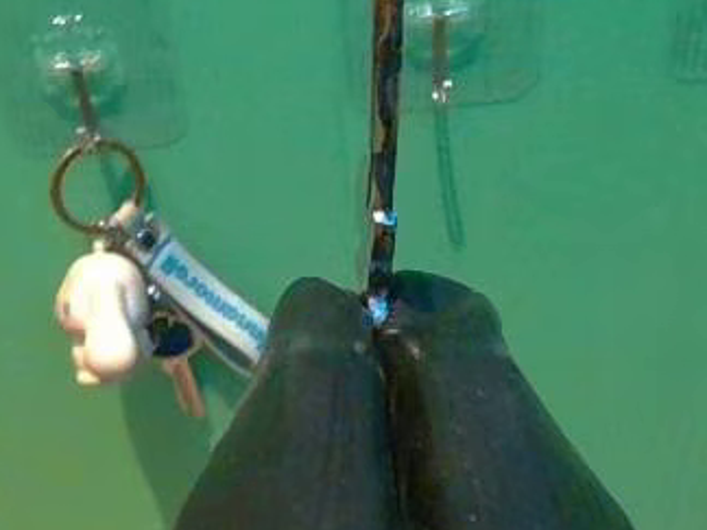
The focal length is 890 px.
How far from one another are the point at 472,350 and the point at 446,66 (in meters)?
0.175

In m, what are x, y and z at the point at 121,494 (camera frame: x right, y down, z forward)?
(-0.091, 0.090, 0.345)

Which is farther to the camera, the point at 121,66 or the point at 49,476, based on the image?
the point at 49,476

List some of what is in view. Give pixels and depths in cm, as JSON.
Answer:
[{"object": "thin flat pale sheet", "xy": [385, 112], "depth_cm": 10.3}, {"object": "keys", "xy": [140, 302], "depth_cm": 24.7}]

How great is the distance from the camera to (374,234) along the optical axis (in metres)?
0.105

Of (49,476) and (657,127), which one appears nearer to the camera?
(657,127)

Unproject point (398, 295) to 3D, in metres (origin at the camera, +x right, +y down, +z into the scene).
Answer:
(0.005, 0.003, 0.094)

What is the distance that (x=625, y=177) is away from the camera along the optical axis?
10.51 inches

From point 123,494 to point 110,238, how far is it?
0.448ft

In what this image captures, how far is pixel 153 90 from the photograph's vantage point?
9.51 inches

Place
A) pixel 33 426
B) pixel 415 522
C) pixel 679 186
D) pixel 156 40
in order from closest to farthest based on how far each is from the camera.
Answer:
1. pixel 415 522
2. pixel 156 40
3. pixel 679 186
4. pixel 33 426

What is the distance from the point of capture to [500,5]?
233 mm

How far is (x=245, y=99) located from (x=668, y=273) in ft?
0.479

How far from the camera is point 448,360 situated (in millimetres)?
78

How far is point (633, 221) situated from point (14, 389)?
215 mm

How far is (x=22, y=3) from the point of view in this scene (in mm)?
225

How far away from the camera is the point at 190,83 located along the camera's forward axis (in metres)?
0.241

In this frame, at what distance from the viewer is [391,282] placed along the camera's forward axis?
3.85 inches
